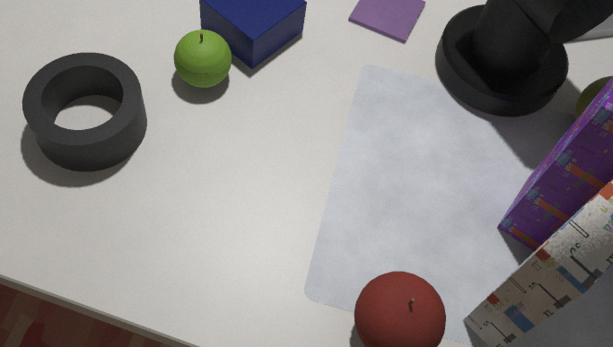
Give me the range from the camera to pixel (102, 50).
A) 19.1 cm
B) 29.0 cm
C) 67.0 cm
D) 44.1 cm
C
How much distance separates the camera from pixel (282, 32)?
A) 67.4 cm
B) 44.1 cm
A
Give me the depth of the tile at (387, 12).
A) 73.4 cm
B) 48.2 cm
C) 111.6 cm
A
